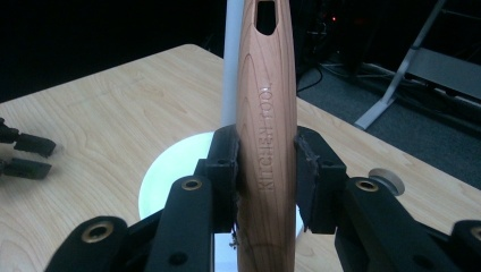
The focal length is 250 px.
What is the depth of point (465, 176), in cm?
112.3
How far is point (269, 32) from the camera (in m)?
0.093
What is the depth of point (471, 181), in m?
1.102
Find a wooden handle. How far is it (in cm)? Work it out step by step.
Position in the image: (266, 124)
Opposite edges: (239, 136), (294, 136)
Apparent size = 294 − 239 = 55 px
True size ≈ 2.0 cm
Depth = focal length × true size / apparent size = 250 × 2.0 / 55 = 9.1 cm
